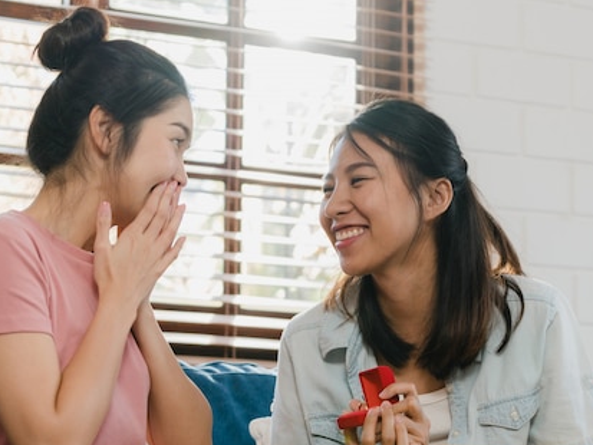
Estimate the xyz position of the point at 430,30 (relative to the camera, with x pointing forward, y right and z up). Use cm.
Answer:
(276, 32, 46)

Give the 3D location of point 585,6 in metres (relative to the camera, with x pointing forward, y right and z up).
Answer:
(2.91, 0.74, 0.55)

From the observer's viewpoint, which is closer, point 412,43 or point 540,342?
point 540,342

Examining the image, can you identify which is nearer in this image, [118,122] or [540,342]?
[118,122]

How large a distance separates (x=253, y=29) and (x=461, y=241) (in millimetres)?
1002

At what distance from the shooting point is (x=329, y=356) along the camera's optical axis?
1.87 meters

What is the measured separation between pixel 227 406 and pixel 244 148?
836 mm

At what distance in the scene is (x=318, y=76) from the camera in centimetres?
274

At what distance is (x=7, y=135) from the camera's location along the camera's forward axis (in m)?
2.49

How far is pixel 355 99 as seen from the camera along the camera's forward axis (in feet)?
9.00

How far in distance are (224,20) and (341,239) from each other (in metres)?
1.02

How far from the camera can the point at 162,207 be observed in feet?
4.70

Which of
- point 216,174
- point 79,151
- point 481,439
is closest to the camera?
point 79,151

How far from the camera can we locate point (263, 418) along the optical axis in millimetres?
1998

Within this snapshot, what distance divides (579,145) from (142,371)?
1.69 m

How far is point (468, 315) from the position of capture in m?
1.82

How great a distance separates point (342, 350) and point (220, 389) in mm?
268

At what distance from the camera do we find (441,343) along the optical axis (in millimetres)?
1799

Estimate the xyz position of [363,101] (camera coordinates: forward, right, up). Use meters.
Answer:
(2.74, 0.16, 0.29)

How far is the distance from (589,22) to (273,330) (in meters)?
1.15

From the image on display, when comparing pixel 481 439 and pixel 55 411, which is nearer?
pixel 55 411

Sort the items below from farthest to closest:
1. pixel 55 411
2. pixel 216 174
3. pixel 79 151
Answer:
pixel 216 174 > pixel 79 151 > pixel 55 411

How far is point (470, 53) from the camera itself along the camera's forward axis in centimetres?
279
